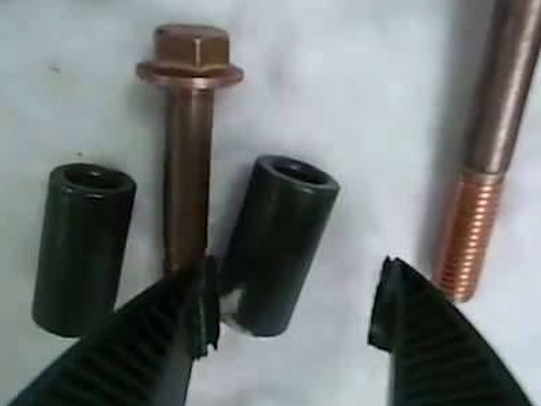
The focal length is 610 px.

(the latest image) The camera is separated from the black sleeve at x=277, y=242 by 4.8 inches.
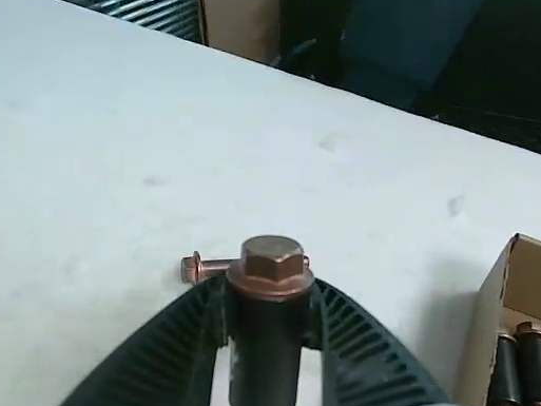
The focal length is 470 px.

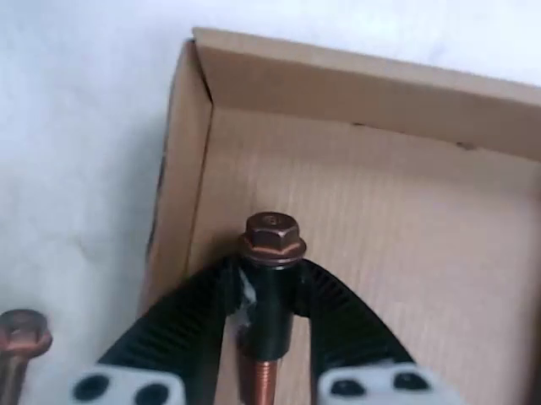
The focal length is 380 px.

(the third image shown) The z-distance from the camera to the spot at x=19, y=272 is 5.4 inches.
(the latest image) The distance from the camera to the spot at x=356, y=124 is 5.6 inches.
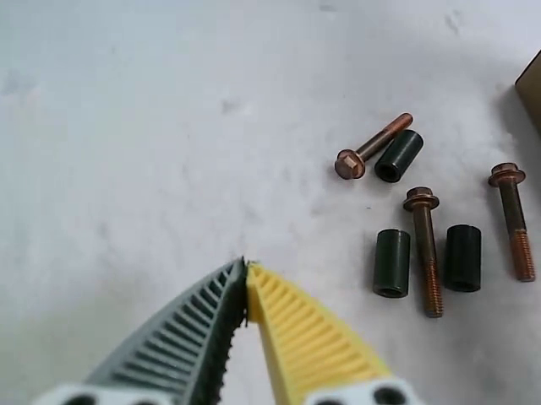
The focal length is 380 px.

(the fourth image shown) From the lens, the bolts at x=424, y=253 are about 8.5 inches away.
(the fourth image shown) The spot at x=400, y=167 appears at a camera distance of 9.3 inches.
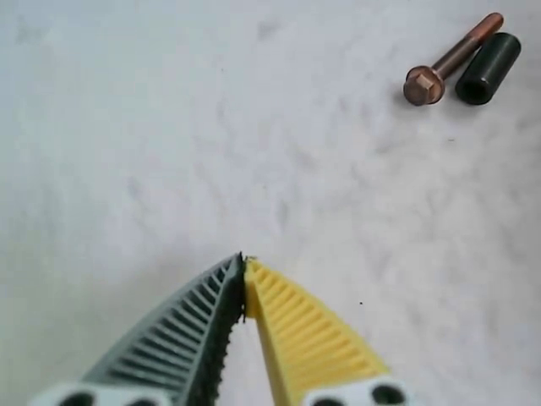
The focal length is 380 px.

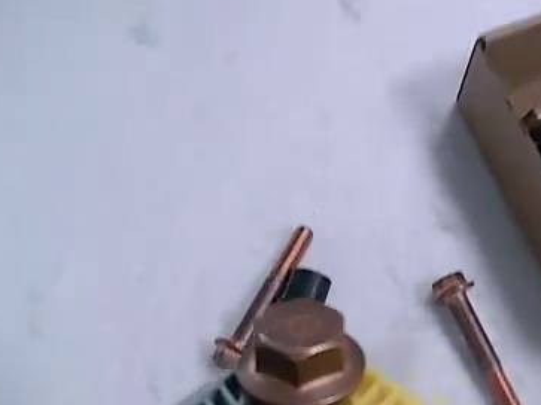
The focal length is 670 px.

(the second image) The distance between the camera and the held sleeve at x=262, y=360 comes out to 4.8 inches.
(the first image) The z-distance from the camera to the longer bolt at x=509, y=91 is 4.5 inches.
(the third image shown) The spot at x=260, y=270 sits 4.6 inches from the camera.
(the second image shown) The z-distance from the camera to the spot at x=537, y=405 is 8.8 inches.
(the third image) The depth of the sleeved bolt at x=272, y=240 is 4.5 inches.
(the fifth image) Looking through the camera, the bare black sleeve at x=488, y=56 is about 7.1 inches away.
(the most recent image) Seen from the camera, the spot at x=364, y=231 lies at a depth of 12.7 inches.
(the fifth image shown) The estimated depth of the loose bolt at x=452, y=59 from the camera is 7.4 inches.
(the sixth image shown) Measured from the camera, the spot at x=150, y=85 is 14.3 inches away.
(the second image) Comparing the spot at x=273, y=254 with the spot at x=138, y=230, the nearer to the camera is the spot at x=273, y=254.
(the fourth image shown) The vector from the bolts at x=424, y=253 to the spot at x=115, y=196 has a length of 7.2 inches.
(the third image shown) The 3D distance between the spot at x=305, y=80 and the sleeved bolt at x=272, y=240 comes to 1.9 inches.
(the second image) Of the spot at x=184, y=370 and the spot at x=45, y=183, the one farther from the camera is the spot at x=45, y=183.
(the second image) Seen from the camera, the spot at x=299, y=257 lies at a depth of 4.8 inches.
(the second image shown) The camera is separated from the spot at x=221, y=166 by 15.0 inches.
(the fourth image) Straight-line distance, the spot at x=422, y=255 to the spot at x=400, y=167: 2.2 inches.
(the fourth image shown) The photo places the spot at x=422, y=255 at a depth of 8.5 inches.
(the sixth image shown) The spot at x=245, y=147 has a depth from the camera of 13.6 inches.
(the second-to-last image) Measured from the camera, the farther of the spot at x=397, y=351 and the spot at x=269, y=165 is the spot at x=269, y=165.
